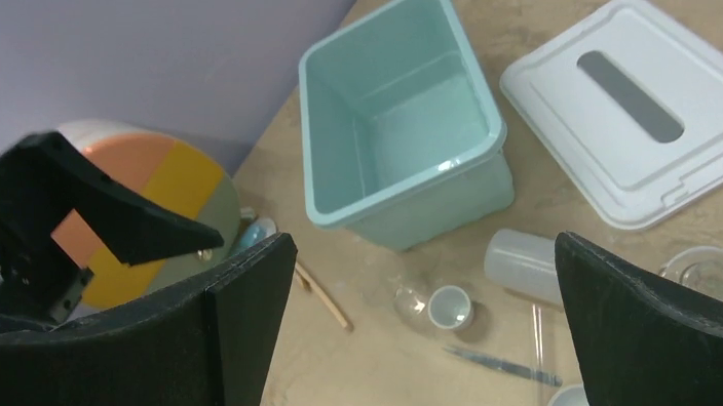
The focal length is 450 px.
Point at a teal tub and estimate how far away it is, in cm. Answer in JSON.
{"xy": [403, 126], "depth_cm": 65.5}
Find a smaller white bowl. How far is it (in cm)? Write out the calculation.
Position in the image: (451, 311)
Edges: (427, 307), (472, 307)
Apparent size = 472 - 427 = 45 px
Real size ≈ 4.8 cm
Distance = focal length · real size / apparent size = 450 · 4.8 / 45 = 48.0 cm
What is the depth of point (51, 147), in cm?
26.5
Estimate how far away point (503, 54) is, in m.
0.643
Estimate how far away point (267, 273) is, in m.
0.125
